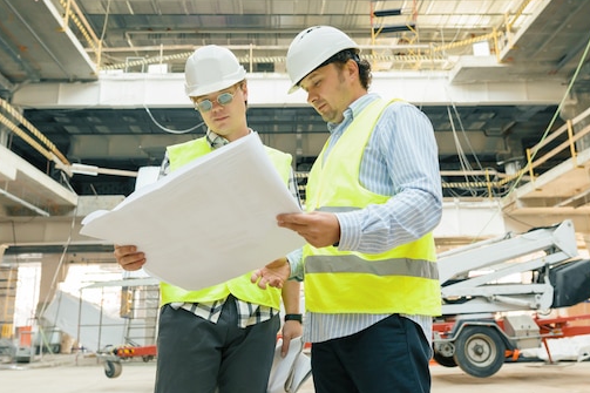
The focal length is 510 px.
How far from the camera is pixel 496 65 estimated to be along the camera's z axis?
40.3 feet

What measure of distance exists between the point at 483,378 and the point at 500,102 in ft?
25.2

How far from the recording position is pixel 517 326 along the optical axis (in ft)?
25.6

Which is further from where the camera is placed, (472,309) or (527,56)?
(527,56)

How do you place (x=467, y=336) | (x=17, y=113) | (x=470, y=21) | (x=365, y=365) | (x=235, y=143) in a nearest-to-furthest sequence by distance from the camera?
1. (x=235, y=143)
2. (x=365, y=365)
3. (x=467, y=336)
4. (x=17, y=113)
5. (x=470, y=21)

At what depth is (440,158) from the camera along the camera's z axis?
16.6 metres

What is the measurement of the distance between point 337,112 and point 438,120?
43.2 feet

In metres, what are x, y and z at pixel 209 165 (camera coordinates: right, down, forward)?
(-0.19, -0.07, 1.13)

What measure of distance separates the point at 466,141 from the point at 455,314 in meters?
9.41

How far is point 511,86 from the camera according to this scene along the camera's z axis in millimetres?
13111

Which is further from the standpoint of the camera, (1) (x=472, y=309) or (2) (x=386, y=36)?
(2) (x=386, y=36)

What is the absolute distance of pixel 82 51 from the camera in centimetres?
1159

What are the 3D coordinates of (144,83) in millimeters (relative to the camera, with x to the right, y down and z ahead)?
(-3725, -2794, 12614)

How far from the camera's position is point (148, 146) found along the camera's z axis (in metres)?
15.8

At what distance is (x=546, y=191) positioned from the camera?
44.0 ft

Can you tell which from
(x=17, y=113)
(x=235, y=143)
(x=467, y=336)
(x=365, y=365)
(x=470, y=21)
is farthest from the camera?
(x=470, y=21)

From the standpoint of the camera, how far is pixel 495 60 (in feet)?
40.3

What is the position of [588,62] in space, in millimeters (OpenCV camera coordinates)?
(6854, -3132, 12294)

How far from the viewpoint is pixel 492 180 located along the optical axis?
57.0 feet

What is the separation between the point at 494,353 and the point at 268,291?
21.4ft

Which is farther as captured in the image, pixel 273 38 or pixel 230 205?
pixel 273 38

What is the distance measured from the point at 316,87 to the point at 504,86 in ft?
41.9

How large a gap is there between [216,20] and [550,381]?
46.0ft
